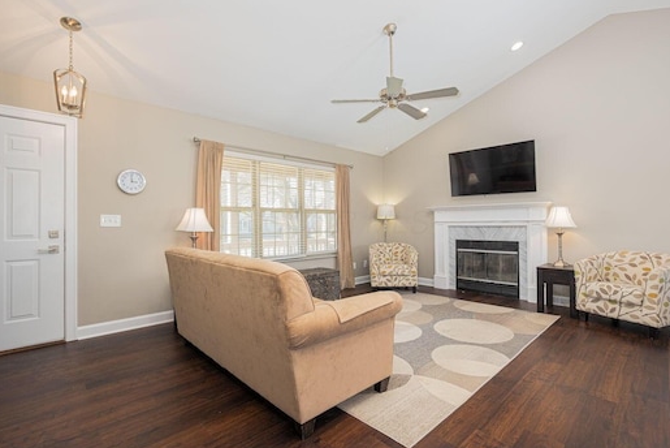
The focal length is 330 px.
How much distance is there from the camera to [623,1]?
3.72 metres

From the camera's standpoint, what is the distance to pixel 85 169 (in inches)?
138

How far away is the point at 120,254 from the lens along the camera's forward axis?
3725 millimetres

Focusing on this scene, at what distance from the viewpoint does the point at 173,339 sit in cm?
345

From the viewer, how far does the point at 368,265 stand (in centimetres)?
650

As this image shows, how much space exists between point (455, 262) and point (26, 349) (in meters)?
5.60

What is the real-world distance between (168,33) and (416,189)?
458cm

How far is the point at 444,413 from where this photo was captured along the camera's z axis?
2000 millimetres

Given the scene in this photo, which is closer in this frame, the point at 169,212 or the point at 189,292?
the point at 189,292

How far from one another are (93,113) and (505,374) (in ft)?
15.4

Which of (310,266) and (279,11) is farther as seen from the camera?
(310,266)

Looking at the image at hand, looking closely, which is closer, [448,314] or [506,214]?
[448,314]

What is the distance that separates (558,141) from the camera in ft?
14.9

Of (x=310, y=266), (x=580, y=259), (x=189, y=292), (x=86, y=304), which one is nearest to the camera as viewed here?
(x=189, y=292)

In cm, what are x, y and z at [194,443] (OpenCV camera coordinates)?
(-75, 118, 180)

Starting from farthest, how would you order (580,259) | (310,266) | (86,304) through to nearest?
(310,266) → (580,259) → (86,304)

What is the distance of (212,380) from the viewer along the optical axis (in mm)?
2522

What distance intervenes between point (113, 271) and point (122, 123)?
1.66m

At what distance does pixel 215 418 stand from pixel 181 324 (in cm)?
141

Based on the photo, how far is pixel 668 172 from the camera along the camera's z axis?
3719 mm

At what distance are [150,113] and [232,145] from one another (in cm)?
103

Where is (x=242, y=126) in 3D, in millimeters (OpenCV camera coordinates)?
(-1310, -1390, 4714)

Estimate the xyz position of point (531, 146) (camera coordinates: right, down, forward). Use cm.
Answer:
(290, -114, 467)
